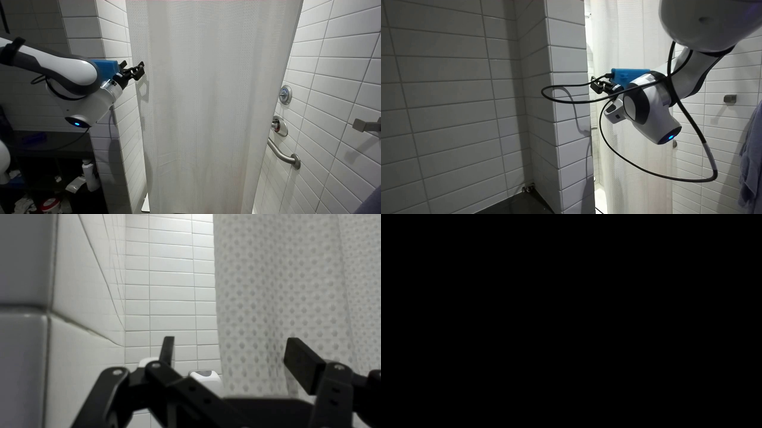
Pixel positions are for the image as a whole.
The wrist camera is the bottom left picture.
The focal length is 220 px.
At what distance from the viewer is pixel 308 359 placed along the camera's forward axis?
5.15 inches

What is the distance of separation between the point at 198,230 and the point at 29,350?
129.1 cm

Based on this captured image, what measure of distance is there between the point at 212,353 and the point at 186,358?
146 millimetres

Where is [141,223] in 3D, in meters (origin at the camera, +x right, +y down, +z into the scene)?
(-0.270, -0.534, 1.192)

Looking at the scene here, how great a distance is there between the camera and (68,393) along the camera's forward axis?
13.7cm

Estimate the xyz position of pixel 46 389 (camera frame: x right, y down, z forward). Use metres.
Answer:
(-0.067, 0.032, 0.103)

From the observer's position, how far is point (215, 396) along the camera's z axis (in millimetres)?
86

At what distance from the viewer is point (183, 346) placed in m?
1.15

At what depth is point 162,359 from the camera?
12.3 centimetres

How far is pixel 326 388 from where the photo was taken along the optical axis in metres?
0.09

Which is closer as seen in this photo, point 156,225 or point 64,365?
point 64,365

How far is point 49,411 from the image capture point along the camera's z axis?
0.10m

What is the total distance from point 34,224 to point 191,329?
106.9 cm

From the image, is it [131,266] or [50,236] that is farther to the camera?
[131,266]

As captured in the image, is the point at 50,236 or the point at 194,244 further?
the point at 194,244

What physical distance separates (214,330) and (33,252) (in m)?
1.11

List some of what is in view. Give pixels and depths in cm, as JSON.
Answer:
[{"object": "white dispenser", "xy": [205, 375], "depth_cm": 106.7}]

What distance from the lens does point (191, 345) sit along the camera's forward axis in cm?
115.6
